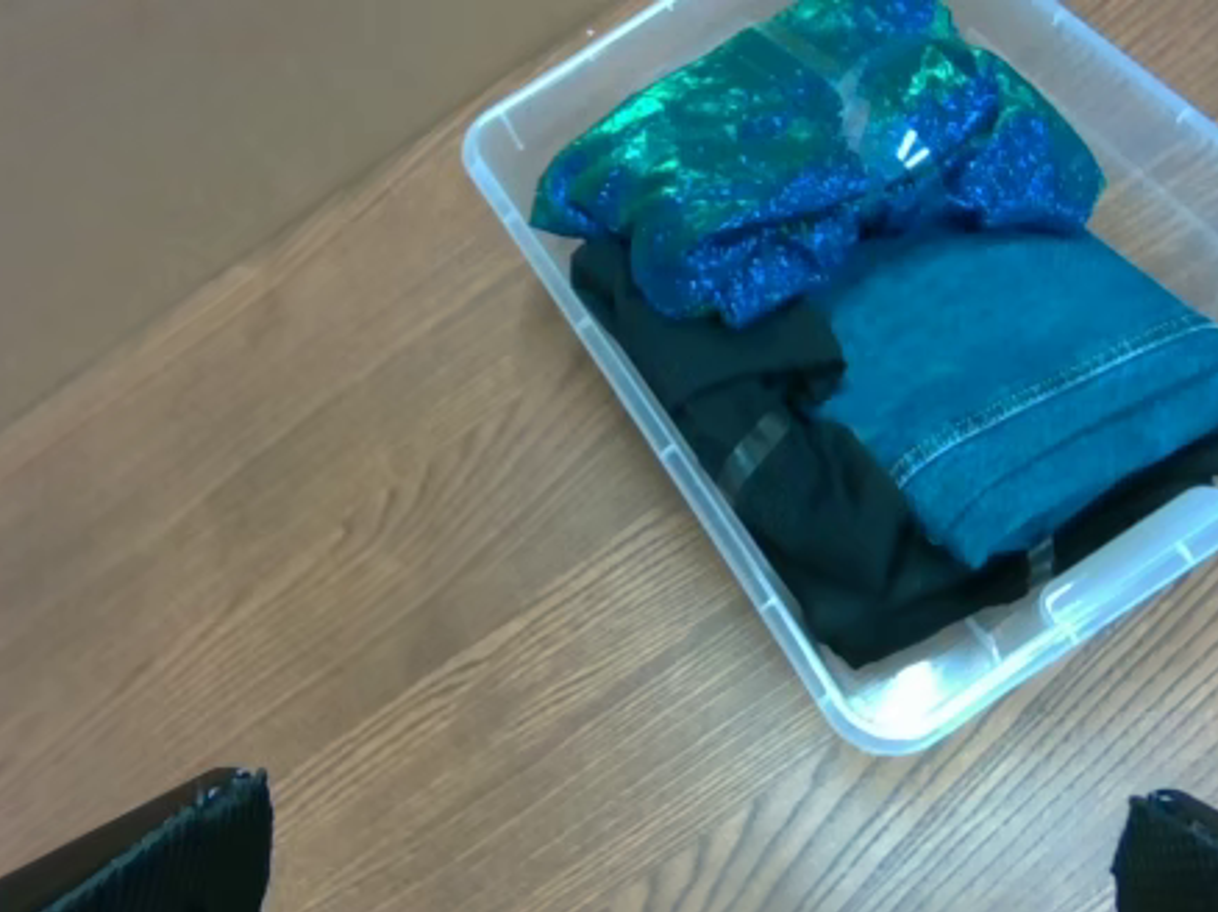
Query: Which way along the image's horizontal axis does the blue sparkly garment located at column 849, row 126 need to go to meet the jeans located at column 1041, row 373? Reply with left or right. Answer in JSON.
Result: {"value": "right"}
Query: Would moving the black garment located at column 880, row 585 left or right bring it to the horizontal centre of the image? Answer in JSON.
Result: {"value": "left"}
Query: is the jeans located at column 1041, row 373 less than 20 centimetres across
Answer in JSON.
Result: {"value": true}
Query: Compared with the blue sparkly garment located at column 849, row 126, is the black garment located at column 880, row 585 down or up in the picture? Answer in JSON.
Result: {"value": "down"}
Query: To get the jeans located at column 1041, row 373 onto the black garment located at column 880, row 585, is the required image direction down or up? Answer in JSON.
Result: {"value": "down"}
